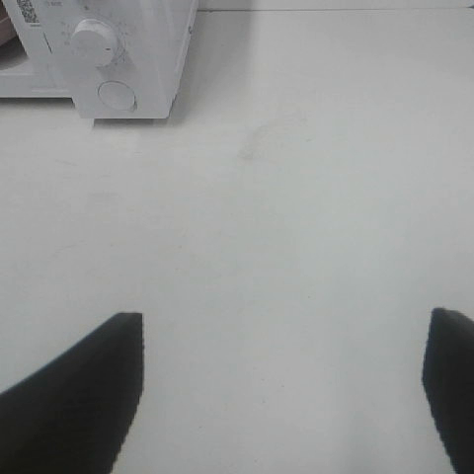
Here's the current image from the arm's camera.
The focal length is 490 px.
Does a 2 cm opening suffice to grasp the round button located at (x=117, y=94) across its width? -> no
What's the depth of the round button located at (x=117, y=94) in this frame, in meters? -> From where the picture was taken, the round button located at (x=117, y=94) is about 0.465 m away.
